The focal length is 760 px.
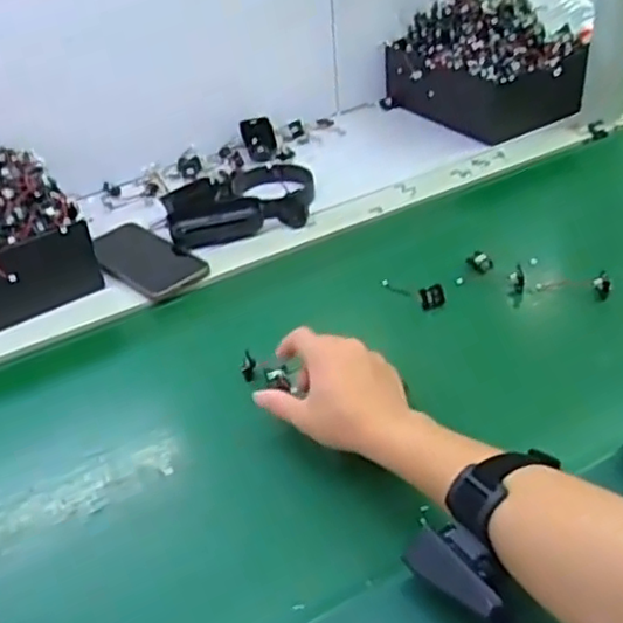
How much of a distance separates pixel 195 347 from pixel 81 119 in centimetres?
33.2

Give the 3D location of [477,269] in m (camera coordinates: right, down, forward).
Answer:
(0.170, -0.043, 0.790)

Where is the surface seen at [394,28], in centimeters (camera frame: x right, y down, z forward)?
(12.0, -41.3, 112.1)

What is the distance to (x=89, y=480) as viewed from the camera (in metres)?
0.60

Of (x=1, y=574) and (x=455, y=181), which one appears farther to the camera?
(x=455, y=181)

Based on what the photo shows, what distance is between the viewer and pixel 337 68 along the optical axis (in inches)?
43.83

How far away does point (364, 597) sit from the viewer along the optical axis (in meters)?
0.47

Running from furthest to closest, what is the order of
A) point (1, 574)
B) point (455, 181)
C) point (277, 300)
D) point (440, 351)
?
point (455, 181), point (277, 300), point (440, 351), point (1, 574)

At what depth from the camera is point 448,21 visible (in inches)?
41.49

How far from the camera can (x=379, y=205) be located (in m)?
0.90

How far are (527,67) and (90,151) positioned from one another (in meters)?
0.57

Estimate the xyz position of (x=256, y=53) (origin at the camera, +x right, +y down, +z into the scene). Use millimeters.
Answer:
(-75, -351, 1038)

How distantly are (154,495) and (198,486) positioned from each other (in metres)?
0.03

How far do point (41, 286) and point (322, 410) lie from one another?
336 millimetres

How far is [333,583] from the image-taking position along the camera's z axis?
1.854ft

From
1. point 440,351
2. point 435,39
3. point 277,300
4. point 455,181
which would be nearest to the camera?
point 440,351

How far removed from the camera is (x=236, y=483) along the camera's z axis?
60.0 centimetres

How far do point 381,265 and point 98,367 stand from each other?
12.97 inches

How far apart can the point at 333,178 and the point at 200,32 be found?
254 millimetres

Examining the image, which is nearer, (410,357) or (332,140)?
(410,357)

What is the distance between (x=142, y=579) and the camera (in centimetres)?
57.1

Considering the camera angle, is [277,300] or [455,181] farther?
[455,181]

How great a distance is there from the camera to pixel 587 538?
0.39 meters
